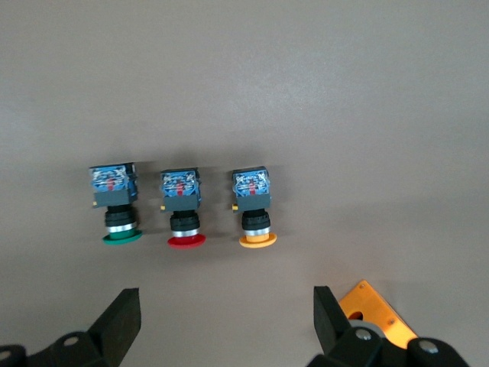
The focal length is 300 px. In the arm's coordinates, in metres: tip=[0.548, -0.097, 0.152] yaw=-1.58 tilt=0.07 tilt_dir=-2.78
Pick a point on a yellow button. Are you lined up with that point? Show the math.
Yellow button: pixel (255, 209)
Going straight down, the gripper lands at: (231, 213)
Gap right in the image ~ 0.025 m
Gap up in the image ~ 0.012 m
Image right, in the arm's axes = (cos(yaw), sin(yaw)) = (cos(-1.58), sin(-1.58)) = (-0.009, -1.000)
Image up, in the arm's axes = (-sin(yaw), cos(yaw)) = (1.000, -0.009)
Move = gap right * image right + gap up * image up = 0.025 * (-0.009, -1.000) + 0.012 * (1.000, -0.009) = (0.012, -0.025) m
Target = tip + move = (0.548, -0.097) + (0.012, -0.025) = (0.560, -0.122) m
Length of the move = sqrt(0.012**2 + (-0.025)**2) = 0.028 m
Lined up (within 0.02 m)? 0.028 >= 0.02, so no
